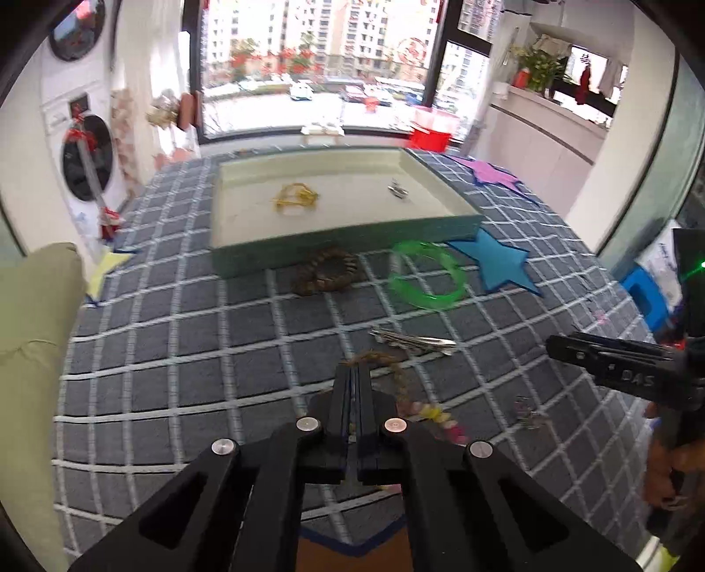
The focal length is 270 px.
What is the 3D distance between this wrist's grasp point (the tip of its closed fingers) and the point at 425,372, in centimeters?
7.5

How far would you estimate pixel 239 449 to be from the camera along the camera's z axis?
0.06 m

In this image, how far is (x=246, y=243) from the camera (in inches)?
7.77

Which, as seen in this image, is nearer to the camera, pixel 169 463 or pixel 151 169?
pixel 169 463

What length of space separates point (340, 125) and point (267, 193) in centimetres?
184.0

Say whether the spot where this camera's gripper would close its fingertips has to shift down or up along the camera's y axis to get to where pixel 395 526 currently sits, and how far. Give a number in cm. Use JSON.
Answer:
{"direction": "down", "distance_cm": 9.5}

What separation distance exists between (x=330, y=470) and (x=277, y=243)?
0.598 ft

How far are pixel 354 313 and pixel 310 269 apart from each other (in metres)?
0.05

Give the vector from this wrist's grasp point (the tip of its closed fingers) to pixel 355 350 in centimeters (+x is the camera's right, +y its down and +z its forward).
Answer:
(0.0, 0.0, 5.9)

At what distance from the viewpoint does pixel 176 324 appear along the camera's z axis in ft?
0.59

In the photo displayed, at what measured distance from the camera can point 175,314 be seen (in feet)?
0.61

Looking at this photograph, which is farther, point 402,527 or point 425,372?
point 425,372

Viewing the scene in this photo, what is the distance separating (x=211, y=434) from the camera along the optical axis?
0.14m

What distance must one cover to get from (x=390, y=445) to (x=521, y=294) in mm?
250

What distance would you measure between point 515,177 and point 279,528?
0.72 meters

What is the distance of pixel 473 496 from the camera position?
4.9cm

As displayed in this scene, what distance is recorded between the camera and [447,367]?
18.8 centimetres

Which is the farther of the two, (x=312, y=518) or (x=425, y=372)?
(x=425, y=372)

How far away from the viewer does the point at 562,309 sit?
246 millimetres

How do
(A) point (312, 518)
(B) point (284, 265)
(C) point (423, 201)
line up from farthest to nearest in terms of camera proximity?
(C) point (423, 201) → (B) point (284, 265) → (A) point (312, 518)

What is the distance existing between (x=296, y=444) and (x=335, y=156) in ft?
1.29

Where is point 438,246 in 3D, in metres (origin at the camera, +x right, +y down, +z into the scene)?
(0.089, -0.059, 0.281)

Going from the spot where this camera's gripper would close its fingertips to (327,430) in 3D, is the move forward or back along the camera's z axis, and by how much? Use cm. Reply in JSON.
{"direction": "back", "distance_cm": 5.6}

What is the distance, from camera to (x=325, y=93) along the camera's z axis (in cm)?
154.8

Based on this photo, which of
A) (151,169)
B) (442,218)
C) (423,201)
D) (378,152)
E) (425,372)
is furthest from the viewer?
(151,169)

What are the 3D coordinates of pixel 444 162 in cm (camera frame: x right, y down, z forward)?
(17.9, -27.9, 47.3)

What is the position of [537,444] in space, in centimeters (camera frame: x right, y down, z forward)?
(13.7, 10.8, 15.0)
